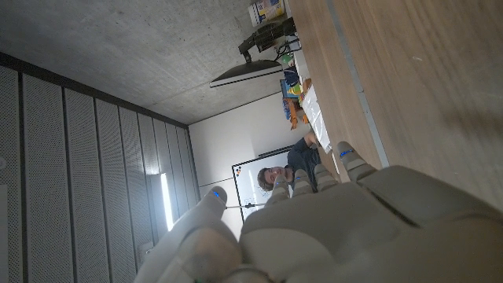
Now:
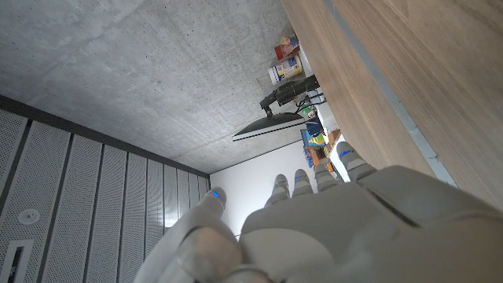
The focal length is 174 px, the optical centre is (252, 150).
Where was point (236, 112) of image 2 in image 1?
[213, 56]
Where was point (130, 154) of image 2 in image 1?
[98, 100]
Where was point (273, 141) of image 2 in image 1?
[253, 91]
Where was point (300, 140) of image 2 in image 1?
[280, 91]
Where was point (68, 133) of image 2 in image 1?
[14, 71]
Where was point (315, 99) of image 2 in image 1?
[293, 45]
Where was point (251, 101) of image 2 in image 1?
[229, 44]
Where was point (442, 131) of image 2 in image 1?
[365, 70]
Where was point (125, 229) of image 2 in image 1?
[105, 176]
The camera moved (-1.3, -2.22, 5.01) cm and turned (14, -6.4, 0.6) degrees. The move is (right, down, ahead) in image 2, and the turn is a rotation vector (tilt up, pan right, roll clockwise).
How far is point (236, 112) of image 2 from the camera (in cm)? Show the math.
In image 1: (213, 56)
Lens distortion: small, but non-square pixels can throw off triangulation
Depth by eye ~ 156.1 cm
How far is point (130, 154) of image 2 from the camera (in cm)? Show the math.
In image 1: (98, 100)
Lens distortion: small
Corrected for the turn = (98, 100) rotated by (-14, 6.4, -0.6) degrees = (134, 147)
Shift in y = 147 - 154 = -7 px, too small to triangulate
Depth by eye ~ 159.0 cm
